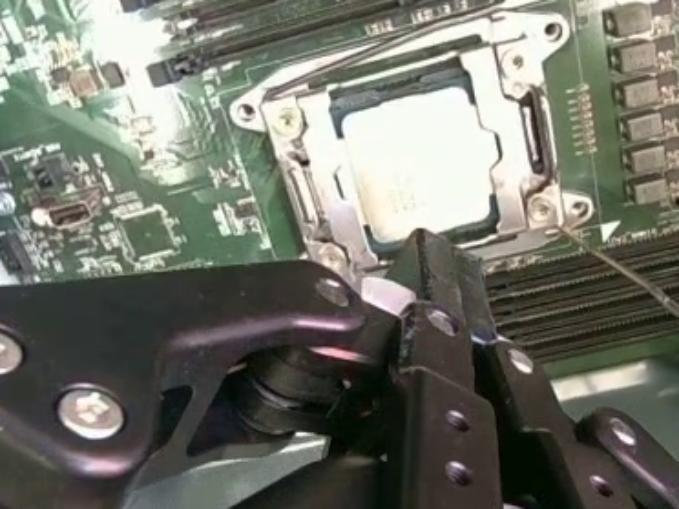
Input: the depth at the socket at pixel column 292, row 152 (cm)?
Output: 23.0 cm
Input: Any idea how far the spot at pixel column 145, row 373 is from the cpu at pixel column 415, row 172 (cm)?
Output: 15.8 cm
Input: How far from the camera would you say the cpu at pixel column 415, row 172 is (cm)?
Output: 22.5 cm
Input: How much extra depth does the spot at pixel column 375, row 22 have over the spot at pixel column 484, row 349 (cm)?
Output: 8.4 cm
Input: Please report how much more distance separates the camera from the spot at pixel column 606, row 374 than from the spot at pixel column 373, row 101. Use cm.
Output: 3.7 cm
Input: Checking: how far is the spot at pixel column 283, row 506 from my camera right now (cm)?
Output: 7.4 cm
Input: Please tell me the depth of the spot at pixel column 145, row 373 as seen from the camera. Use cm.
Output: 7.8 cm
